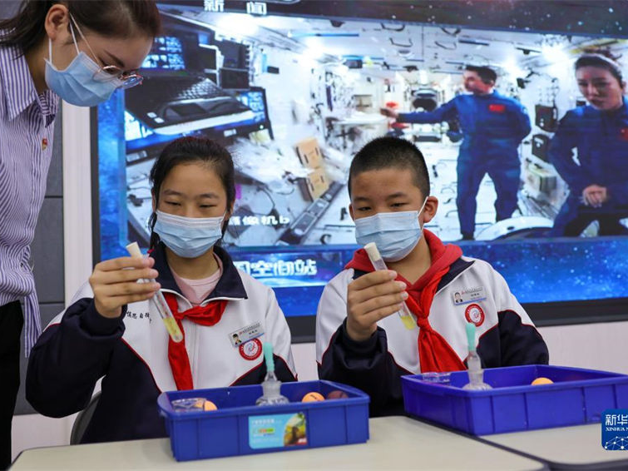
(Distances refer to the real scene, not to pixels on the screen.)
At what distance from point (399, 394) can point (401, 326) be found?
0.59 feet

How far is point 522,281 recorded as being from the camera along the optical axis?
9.76 feet

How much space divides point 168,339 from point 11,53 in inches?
26.4

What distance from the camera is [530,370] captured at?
3.94 feet

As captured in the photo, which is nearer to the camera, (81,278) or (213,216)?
(213,216)

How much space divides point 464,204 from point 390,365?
1662mm

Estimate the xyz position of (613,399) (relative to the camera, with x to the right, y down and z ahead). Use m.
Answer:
(0.49, 0.27, 1.04)

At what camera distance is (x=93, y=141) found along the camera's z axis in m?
2.47

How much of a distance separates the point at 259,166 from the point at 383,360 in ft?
5.27

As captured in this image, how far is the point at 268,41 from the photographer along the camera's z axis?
2677 millimetres

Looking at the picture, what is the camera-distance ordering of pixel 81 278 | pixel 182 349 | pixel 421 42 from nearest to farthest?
pixel 182 349 → pixel 81 278 → pixel 421 42

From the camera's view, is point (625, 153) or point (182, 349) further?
point (625, 153)

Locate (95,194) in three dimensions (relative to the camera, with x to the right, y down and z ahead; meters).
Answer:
(-0.86, -0.16, 2.48)

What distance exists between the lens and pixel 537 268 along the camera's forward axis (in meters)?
3.00

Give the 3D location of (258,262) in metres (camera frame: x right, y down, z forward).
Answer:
(-0.24, 0.11, 2.66)

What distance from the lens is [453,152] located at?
2902mm

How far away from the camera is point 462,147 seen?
2.91 meters

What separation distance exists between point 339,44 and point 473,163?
0.82m

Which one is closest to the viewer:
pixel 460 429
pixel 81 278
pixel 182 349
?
pixel 460 429

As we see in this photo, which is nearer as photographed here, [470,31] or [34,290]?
[34,290]

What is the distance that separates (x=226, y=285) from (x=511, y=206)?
1.94 meters

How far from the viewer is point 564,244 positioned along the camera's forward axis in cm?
304

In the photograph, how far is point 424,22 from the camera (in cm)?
287
